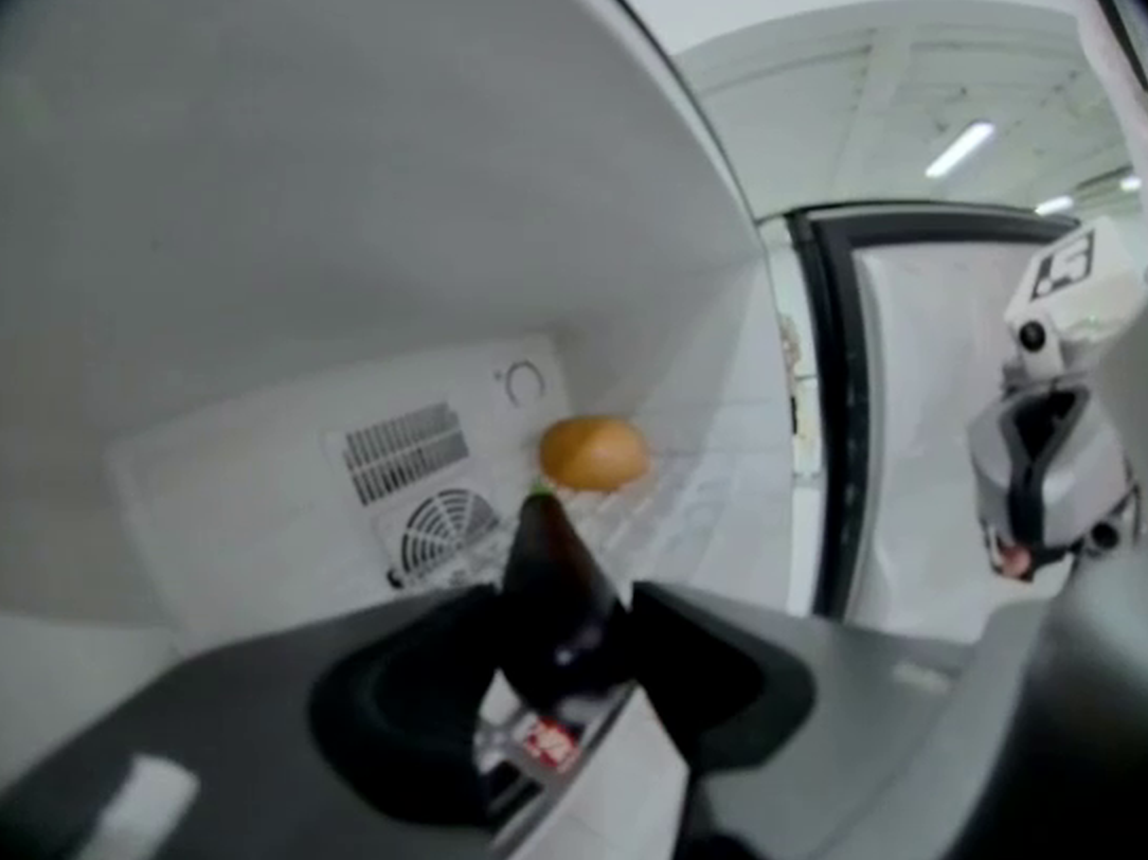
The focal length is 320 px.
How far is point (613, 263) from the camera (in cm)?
14.0
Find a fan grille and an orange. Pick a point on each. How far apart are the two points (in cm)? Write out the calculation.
Fan grille: pixel (433, 522), depth ≈ 20.5 cm
Orange: pixel (594, 454), depth ≈ 22.8 cm
Difference in the image plane ≈ 12.0 cm
Depth difference = 22.8 − 20.5 = 2.3 cm
Total distance = √(difference in the image plane² + depth difference²) = √(12.0² + 2.3²) = 12.2 cm
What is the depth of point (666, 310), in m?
0.240
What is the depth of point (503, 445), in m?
0.266
